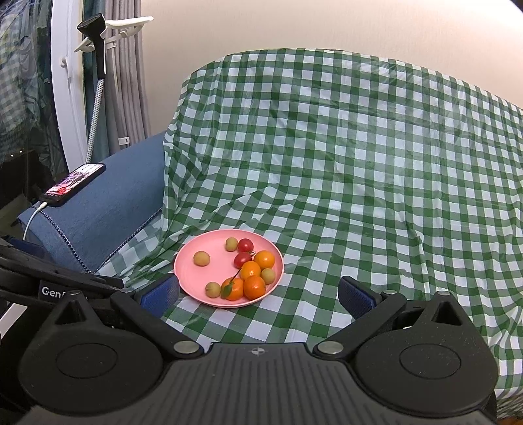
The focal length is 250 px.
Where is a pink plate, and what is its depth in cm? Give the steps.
Pixel: (193, 278)
Edges: (174, 268), (282, 268)
Size in pixels = 282 - 174 = 108 px
Actual size ≈ 19.6 cm
Distance from the camera = focal length * actual size / size in pixels = 250 * 19.6 / 108 = 45.4 cm
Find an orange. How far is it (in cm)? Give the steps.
Pixel: (253, 285)
Edges: (250, 276), (257, 298)
Size in pixels = sqrt((257 - 250)^2 + (298 - 276)^2) = 23 px
Actual size ≈ 3.6 cm
Distance from the camera = focal length * actual size / size in pixels = 250 * 3.6 / 23 = 39.1 cm
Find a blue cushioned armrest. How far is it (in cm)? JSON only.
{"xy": [80, 232], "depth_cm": 34.1}
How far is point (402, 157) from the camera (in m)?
0.618
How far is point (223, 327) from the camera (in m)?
0.349
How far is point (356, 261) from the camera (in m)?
0.471
